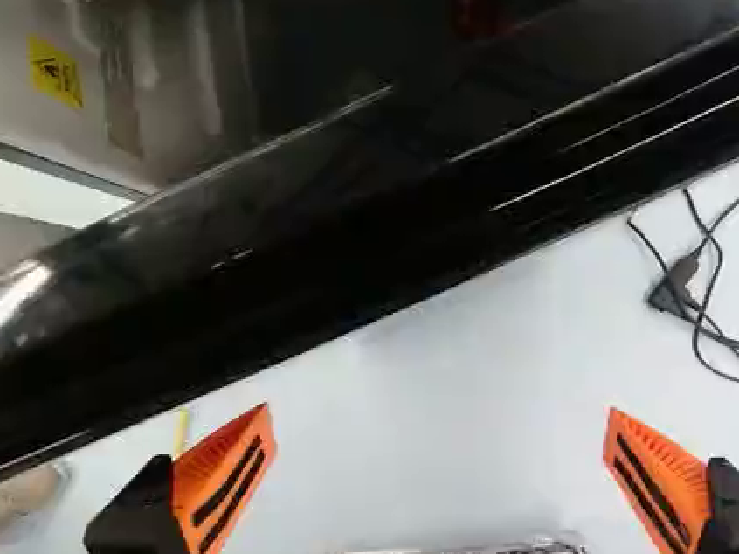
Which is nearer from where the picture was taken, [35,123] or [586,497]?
[35,123]

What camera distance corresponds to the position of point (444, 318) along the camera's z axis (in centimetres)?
86.8

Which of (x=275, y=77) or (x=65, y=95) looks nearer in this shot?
(x=65, y=95)

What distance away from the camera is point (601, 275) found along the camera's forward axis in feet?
2.675

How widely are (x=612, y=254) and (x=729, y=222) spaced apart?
0.251 m

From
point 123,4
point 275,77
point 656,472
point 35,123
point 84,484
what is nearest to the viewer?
point 656,472

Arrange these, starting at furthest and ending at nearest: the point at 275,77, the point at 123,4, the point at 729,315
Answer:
the point at 729,315, the point at 275,77, the point at 123,4

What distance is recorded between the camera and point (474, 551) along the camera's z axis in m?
0.750

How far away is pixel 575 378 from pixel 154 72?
2.701ft

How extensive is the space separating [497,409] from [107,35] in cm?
80.1

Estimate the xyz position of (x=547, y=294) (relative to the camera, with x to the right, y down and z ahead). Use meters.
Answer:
(0.374, 0.035, 0.832)

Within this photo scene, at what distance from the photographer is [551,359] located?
820mm

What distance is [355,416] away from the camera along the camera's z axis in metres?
0.887

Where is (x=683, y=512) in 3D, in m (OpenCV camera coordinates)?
(0.092, 0.069, 0.101)

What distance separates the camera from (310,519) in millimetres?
886

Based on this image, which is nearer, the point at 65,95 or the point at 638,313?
the point at 65,95

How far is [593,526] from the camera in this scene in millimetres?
772

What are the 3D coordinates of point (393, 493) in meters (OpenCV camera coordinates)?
(0.051, 0.470, 0.857)

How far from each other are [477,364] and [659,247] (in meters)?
0.451

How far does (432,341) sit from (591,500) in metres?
0.487

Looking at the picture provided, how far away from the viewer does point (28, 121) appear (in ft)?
0.828

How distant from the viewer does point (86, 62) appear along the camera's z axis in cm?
29.8

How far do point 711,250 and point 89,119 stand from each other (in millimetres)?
995
